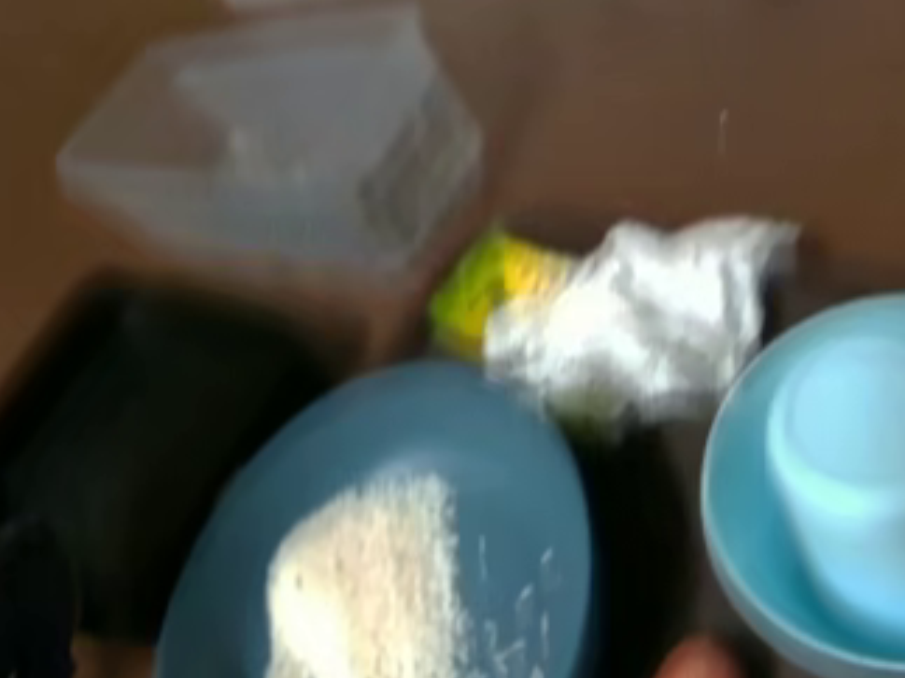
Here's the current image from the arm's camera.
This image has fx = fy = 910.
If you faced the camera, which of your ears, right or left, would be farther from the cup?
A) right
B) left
A
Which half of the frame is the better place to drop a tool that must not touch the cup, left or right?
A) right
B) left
B
